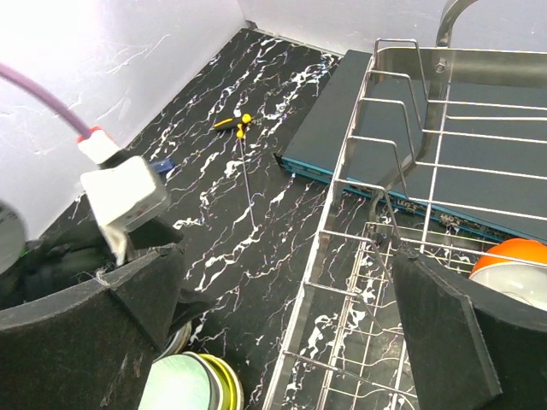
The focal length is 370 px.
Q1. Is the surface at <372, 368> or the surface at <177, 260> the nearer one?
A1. surface at <177, 260>

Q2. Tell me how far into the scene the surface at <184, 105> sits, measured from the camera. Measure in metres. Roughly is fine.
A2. 0.86

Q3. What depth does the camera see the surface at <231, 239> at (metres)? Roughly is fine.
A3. 0.65

